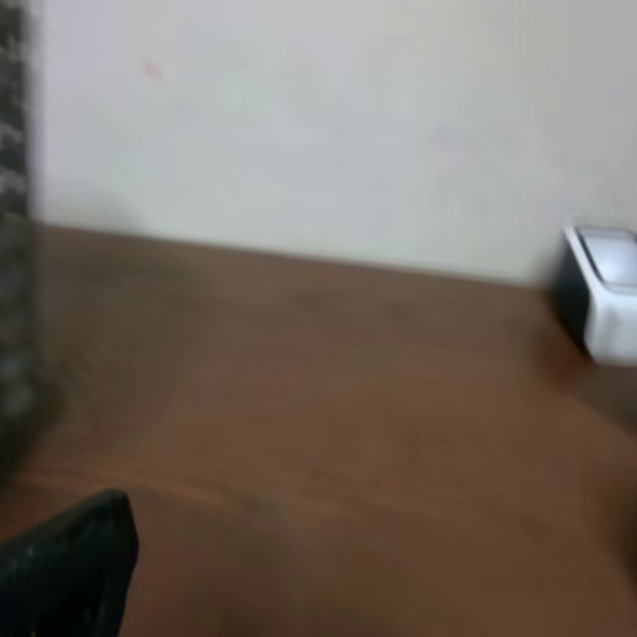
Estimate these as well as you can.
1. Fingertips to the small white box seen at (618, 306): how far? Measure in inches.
approx. 17.5 inches
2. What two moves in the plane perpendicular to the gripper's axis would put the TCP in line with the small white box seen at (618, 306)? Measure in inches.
7.3 inches to the right, then 5.4 inches down
